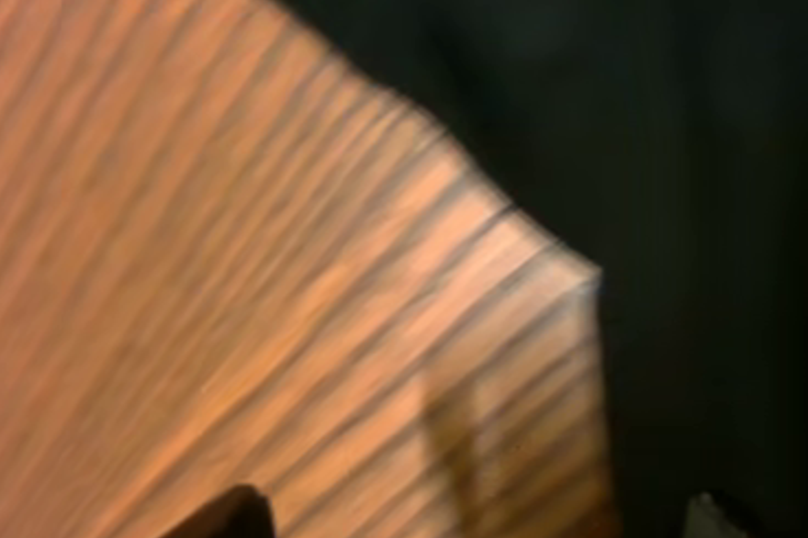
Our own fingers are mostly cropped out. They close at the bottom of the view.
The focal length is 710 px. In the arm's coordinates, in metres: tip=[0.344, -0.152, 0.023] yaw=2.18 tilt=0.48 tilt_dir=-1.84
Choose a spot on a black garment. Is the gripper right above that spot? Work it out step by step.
Black garment: at (806, 82)
Going straight down, the gripper lands at: (535, 451)
Error right in the picture ≈ 0.043 m
Error up in the picture ≈ 0.062 m
Picture right, in the arm's axes = (cos(yaw), sin(yaw)) = (cos(2.18), sin(2.18)) = (-0.572, 0.820)
Picture up, in the arm's axes = (-sin(yaw), cos(yaw)) = (-0.820, -0.572)
Move = error right × picture right + error up × picture up = 0.043 × (-0.572, 0.820) + 0.062 × (-0.820, -0.572) = (-0.075, 0.000) m
New position = tip + move = (0.344, -0.152) + (-0.075, 0.000) = (0.269, -0.152) m
Length of the move = √((-0.075)² + 0.000²) = 0.075 m
Lined up (within 0.02 m)? 0.075 ≥ 0.02, so no
